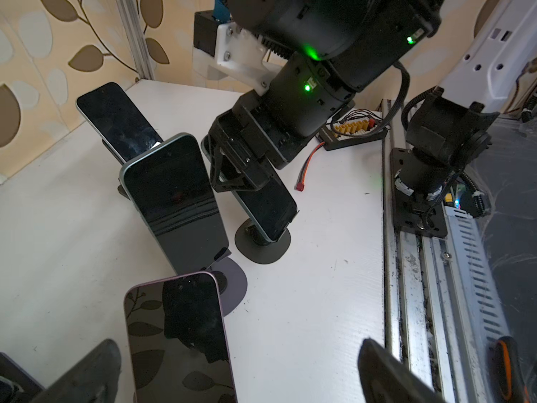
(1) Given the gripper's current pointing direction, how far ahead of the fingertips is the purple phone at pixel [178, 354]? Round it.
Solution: 5 cm
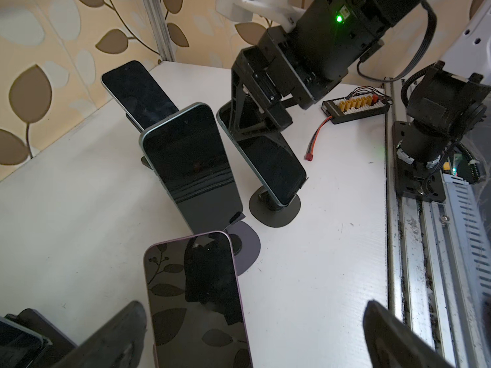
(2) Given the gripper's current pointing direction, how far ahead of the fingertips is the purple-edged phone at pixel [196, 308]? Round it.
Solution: 5 cm
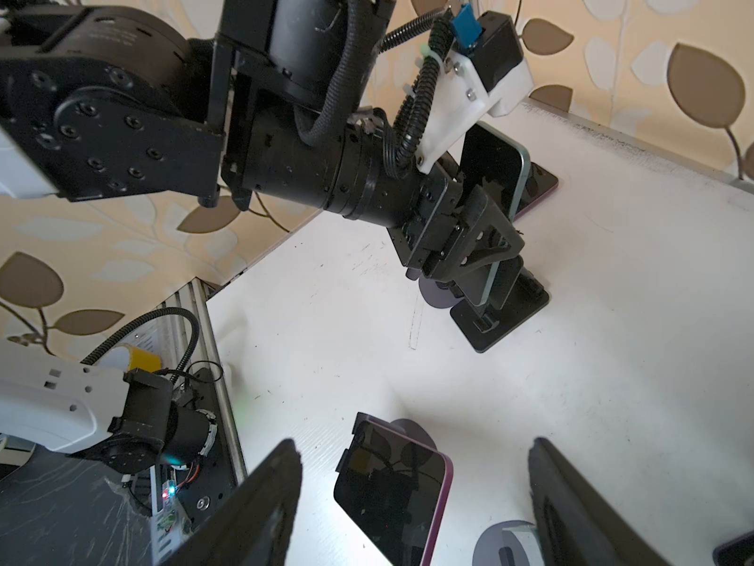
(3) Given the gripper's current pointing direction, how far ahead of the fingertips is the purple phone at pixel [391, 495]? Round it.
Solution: 9 cm
